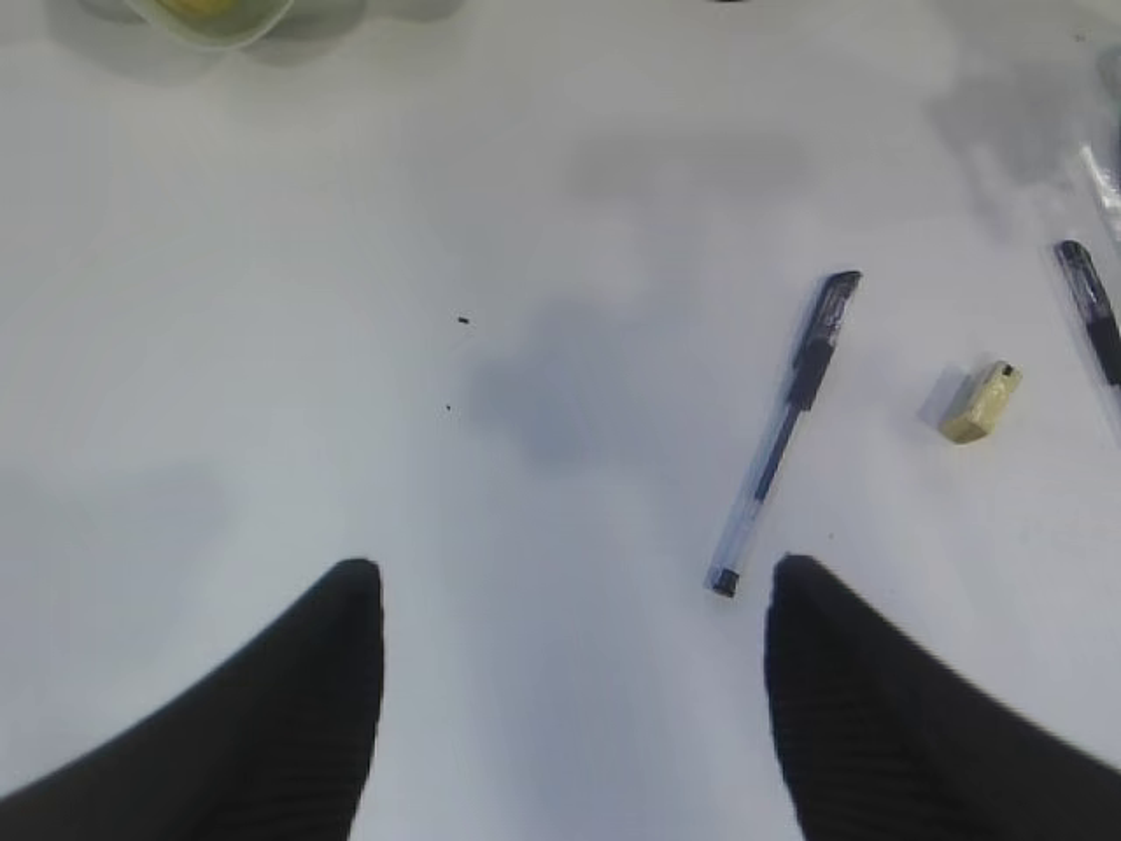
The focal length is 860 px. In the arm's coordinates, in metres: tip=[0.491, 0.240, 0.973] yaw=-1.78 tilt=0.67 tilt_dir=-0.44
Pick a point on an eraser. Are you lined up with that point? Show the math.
Eraser: at (981, 400)
Spot straight below the gripper: (468, 629)
Offset right in the image ≈ 0.201 m
Offset up in the image ≈ 0.091 m
Image right, in the arm's axes = (cos(yaw), sin(yaw)) = (cos(-1.78), sin(-1.78)) = (-0.208, -0.978)
Image up, in the arm's axes = (-sin(yaw), cos(yaw)) = (0.978, -0.208)
Move = offset right × image right + offset up × image up = 0.201 × (-0.208, -0.978) + 0.091 × (0.978, -0.208) = (0.047, -0.216) m
New position = tip + move = (0.491, 0.240) + (0.047, -0.216) = (0.538, 0.024) m
Distance to move = √(0.047² + (-0.216)²) = 0.221 m
Lined up (within 0.02 m)? 0.221 ≥ 0.02, so no
